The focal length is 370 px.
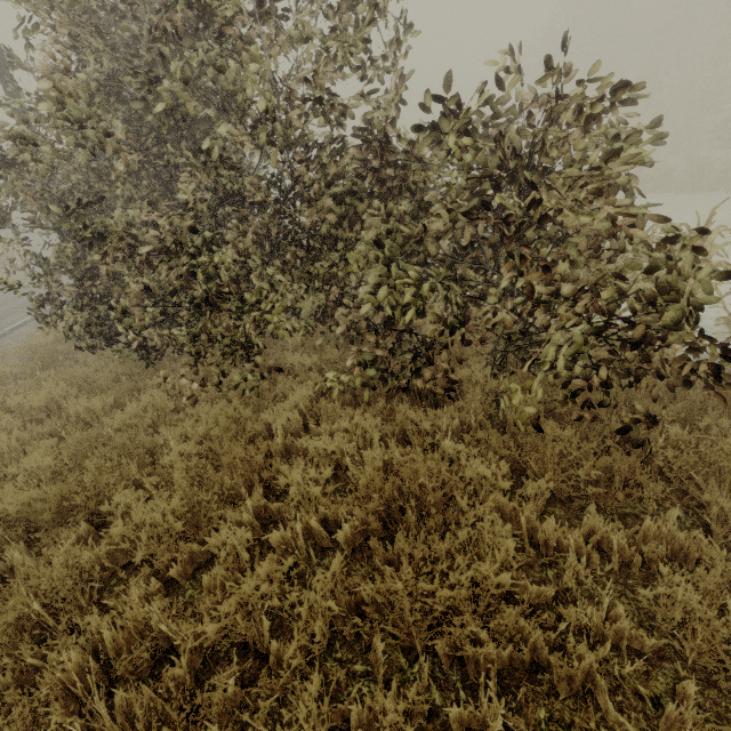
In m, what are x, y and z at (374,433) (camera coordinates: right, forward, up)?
(0.10, 4.07, -0.76)

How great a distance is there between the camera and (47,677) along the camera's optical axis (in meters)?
2.37

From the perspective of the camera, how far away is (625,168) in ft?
8.64

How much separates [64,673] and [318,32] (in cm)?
525

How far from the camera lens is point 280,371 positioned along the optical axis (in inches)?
176

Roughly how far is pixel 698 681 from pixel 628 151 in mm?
3754

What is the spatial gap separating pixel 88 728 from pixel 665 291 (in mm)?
4951

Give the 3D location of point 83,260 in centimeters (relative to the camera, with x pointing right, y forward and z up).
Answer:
(-489, 635, 182)

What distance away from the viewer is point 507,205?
3.10m

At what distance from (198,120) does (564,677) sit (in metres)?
7.15

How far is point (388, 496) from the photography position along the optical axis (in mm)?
3051

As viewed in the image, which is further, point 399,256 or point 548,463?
point 399,256

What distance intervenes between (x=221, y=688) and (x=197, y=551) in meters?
1.21

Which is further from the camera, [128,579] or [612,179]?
[128,579]

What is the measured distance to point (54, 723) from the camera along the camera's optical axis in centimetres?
232

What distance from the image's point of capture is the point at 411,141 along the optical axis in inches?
159

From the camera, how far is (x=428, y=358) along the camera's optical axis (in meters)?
4.34

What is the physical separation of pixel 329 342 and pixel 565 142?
163 inches

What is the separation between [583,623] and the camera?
7.88 ft

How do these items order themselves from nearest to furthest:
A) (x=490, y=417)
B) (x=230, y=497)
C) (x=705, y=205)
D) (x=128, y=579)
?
(x=128, y=579), (x=230, y=497), (x=490, y=417), (x=705, y=205)

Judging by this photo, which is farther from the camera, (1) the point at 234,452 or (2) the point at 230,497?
(2) the point at 230,497

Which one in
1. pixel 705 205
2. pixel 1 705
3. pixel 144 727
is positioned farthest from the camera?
pixel 705 205
